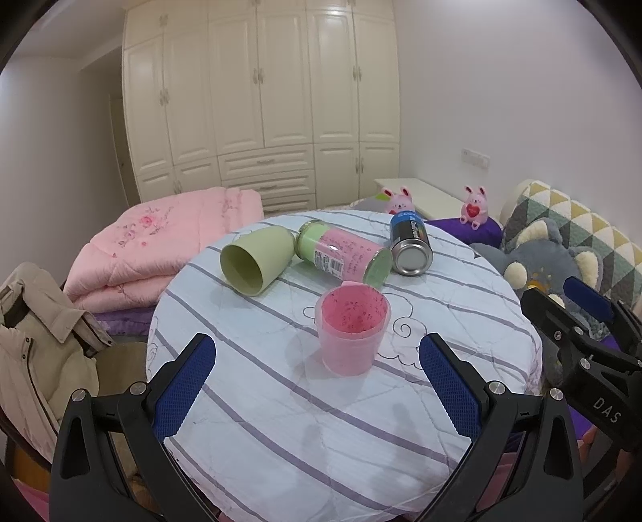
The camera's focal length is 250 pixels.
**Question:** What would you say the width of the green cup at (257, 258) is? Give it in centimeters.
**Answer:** 7.4cm or so.

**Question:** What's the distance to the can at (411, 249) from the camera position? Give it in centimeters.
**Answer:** The depth is 32.5cm.

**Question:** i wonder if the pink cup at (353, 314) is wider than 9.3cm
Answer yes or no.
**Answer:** No

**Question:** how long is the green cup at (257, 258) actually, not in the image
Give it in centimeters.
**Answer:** 11.6cm or so.

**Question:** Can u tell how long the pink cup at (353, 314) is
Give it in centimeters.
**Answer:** Looks like 8.8cm.

